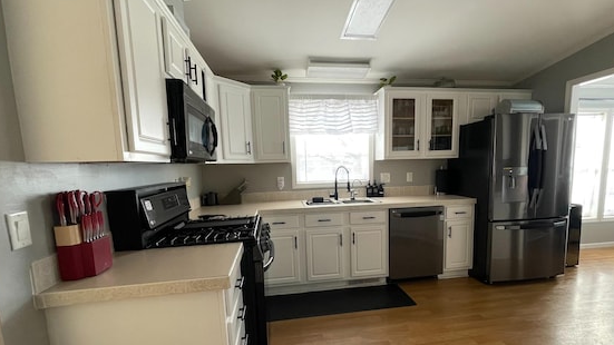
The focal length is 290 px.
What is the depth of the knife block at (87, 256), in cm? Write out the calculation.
Endpoints: (56, 253), (112, 253)
Real size ≈ 21.9 cm
Apparent size = 112 − 56 = 56 px
Depth = focal length × real size ÷ apparent size = 290 × 21.9 ÷ 56 = 113.4 cm
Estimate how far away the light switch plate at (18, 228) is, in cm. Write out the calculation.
Endpoints: (16, 212), (23, 248)
Real size ≈ 11.9 cm
Apparent size = √((23 − 16)² + (248 − 212)²) = 37 px
Depth = focal length × real size ÷ apparent size = 290 × 11.9 ÷ 37 = 93.3 cm
